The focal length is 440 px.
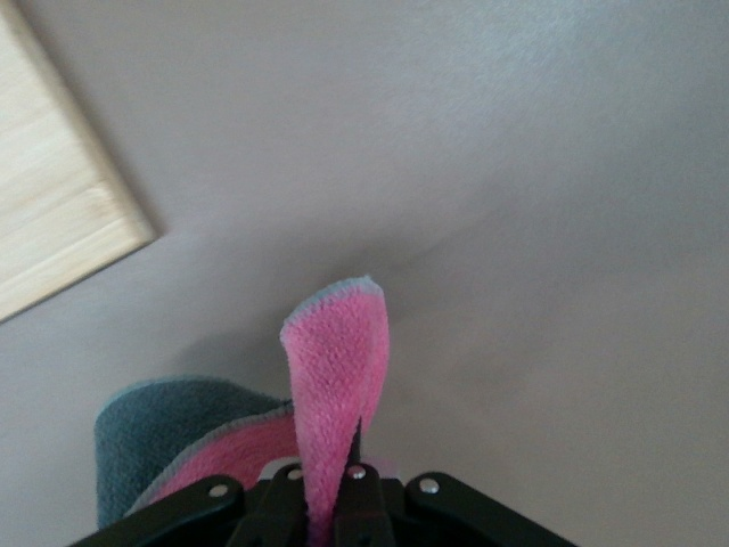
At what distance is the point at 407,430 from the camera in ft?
0.967

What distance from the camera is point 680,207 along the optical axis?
0.252m

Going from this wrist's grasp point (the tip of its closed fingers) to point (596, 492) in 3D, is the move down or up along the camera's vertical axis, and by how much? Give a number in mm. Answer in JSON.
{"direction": "down", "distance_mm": 90}

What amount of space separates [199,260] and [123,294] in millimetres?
57

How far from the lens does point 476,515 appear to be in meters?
0.097

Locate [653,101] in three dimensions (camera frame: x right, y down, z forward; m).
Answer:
(0.157, -0.095, 0.239)

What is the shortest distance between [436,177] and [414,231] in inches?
1.35

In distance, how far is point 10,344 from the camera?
29.2 cm

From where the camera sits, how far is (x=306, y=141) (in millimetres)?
253

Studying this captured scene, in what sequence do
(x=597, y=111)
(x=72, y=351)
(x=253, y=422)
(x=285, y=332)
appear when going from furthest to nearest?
(x=72, y=351), (x=597, y=111), (x=253, y=422), (x=285, y=332)

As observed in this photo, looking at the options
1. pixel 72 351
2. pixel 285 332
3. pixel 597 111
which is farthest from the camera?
pixel 72 351

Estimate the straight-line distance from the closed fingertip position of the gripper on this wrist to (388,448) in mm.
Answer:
148

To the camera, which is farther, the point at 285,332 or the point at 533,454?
the point at 533,454

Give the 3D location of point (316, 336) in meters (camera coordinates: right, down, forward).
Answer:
(-0.015, 0.019, 0.133)

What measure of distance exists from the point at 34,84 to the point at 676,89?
1.145 feet

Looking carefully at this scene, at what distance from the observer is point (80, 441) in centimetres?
30.8

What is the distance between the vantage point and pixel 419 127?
0.248m

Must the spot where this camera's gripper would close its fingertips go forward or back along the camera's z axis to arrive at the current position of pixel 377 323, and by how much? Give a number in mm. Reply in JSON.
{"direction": "back", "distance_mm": 20}

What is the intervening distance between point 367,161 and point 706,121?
0.188m

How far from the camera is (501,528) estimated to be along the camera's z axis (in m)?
0.093

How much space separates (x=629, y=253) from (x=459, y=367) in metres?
0.122

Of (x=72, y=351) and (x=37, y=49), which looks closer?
(x=37, y=49)

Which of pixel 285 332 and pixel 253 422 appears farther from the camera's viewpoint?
pixel 253 422

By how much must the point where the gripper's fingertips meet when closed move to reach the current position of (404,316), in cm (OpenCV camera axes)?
(3.4, -3.4, 11.2)

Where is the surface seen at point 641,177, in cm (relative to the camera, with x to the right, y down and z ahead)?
(15.7, -5.6, 24.9)

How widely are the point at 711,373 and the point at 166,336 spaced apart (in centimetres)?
34.9

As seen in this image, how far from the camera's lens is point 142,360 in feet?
0.955
